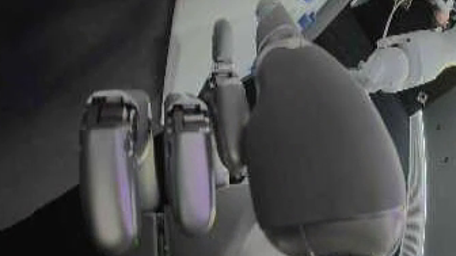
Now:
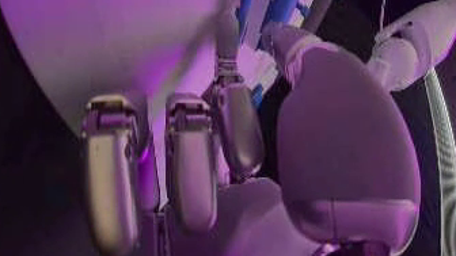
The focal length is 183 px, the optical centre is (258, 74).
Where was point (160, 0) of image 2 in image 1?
out of view
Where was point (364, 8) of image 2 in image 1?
[368, 33]
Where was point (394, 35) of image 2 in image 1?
[393, 45]
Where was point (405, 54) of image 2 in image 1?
[399, 62]
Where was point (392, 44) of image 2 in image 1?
[391, 51]
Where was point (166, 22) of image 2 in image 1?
out of view
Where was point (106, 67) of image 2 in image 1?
out of view
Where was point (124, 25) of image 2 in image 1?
out of view
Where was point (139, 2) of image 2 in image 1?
out of view
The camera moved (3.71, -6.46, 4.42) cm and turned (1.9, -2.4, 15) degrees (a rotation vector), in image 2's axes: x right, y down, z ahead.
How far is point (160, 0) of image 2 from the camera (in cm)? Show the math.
In image 1: out of view, so can't triangulate
Depth by eye: about 8.0 cm
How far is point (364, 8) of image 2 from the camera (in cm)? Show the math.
In image 1: (368, 33)
Lens distortion: too large to triangulate
Depth by eye: about 225.0 cm
